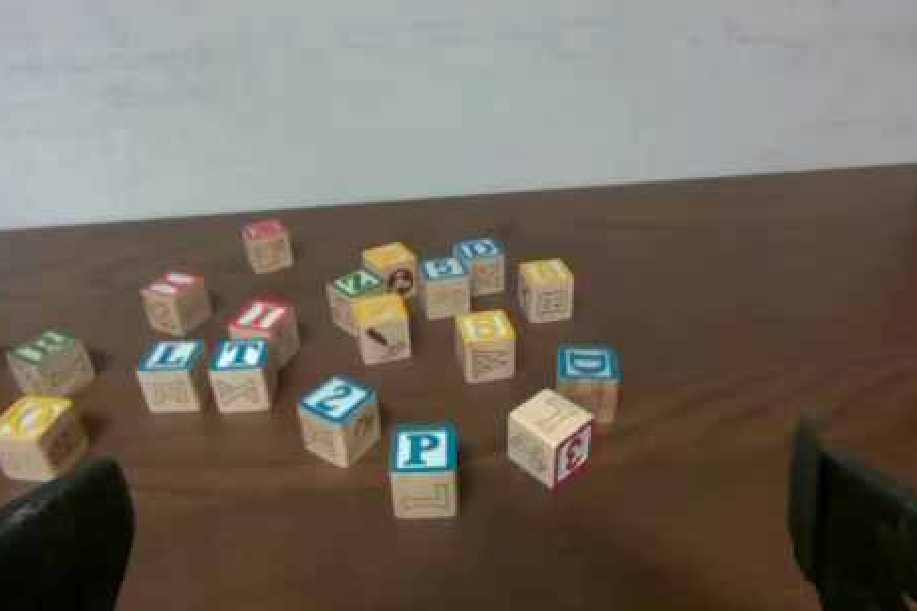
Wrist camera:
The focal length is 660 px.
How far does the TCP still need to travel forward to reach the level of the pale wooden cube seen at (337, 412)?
19.5 centimeters

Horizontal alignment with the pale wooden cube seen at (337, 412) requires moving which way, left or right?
left

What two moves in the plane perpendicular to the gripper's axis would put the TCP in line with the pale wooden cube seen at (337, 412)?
6.0 centimeters left / 12.3 centimeters down

